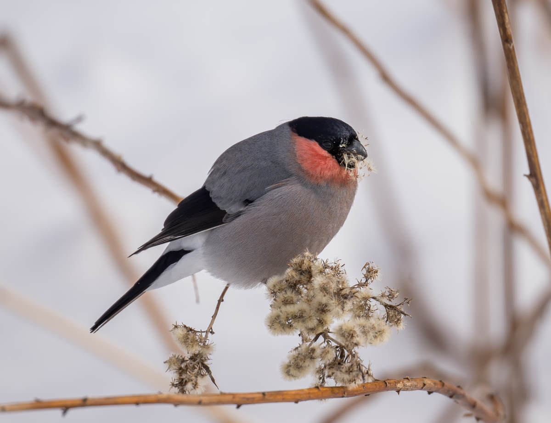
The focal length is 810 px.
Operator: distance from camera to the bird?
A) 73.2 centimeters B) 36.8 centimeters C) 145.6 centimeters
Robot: B
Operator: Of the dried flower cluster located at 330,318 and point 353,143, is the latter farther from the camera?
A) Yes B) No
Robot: A
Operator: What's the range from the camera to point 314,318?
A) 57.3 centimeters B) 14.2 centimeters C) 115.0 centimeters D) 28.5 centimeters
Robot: D
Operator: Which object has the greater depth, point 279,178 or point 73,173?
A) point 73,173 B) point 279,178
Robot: A
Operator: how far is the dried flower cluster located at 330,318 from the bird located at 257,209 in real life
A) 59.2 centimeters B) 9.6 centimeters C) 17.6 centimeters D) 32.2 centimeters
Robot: B
